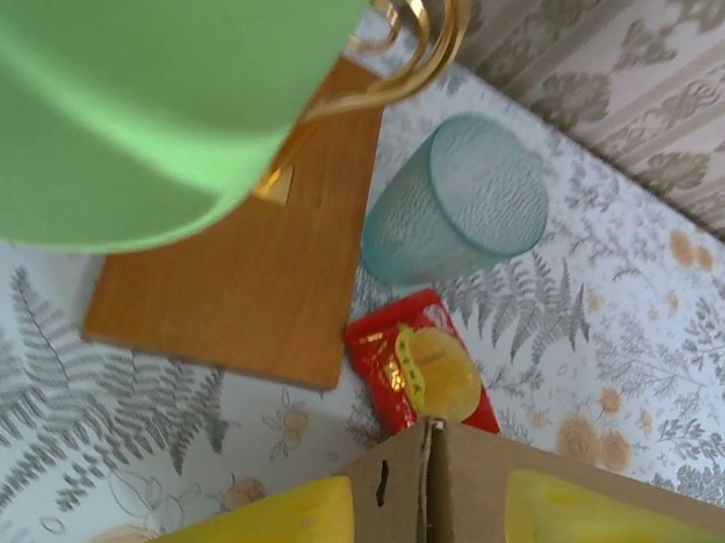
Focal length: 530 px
In this wrist-cam shot, is the wooden slab at (250, 295) on the left or the right side of the fingers? Tell me briefly.
Answer:
Looks like left.
from the fingertips, is the red snack packet at (407, 352) under 400 mm away
(yes/no)
Answer:
Yes
From the fingertips, how far forward (along the gripper axis) is the wooden slab at (250, 295)? Report lengths in millimeters. Tell me briefly.
Answer:
Looks like 171 mm.
